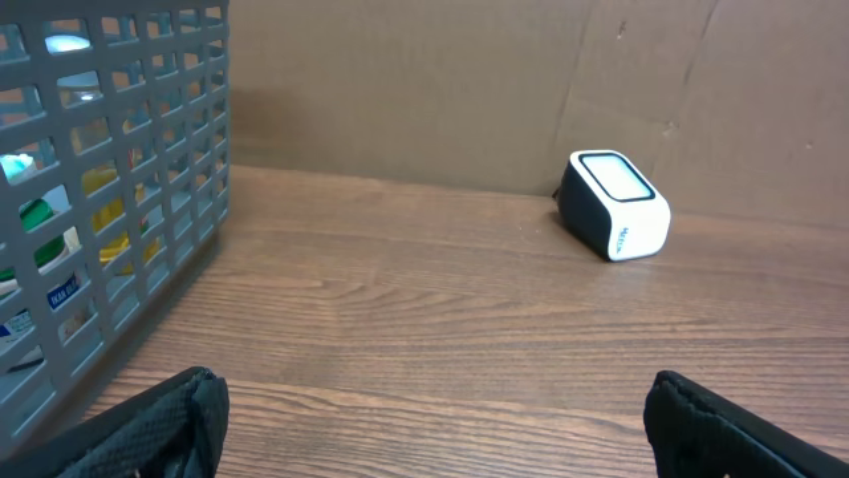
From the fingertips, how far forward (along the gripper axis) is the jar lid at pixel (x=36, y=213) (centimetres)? About 10.8 cm
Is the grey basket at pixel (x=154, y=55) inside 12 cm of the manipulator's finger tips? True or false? False
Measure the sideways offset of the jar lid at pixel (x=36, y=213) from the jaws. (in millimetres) 176 mm left
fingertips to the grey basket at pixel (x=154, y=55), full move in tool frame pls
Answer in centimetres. 15.8 cm left; 5.9 cm up; 20.0 cm forward
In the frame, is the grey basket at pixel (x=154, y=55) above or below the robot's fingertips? Above
